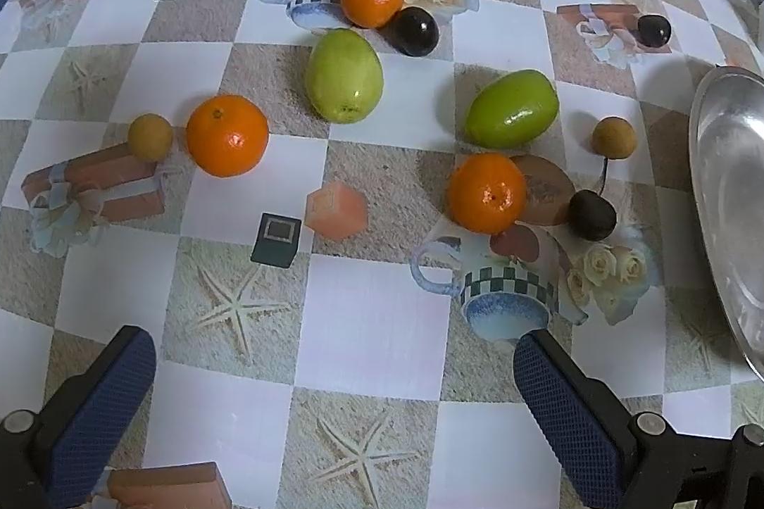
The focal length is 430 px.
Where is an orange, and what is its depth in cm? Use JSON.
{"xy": [227, 128], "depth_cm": 19.2}
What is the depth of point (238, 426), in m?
0.176
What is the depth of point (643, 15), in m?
0.256
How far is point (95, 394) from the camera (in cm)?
7.6
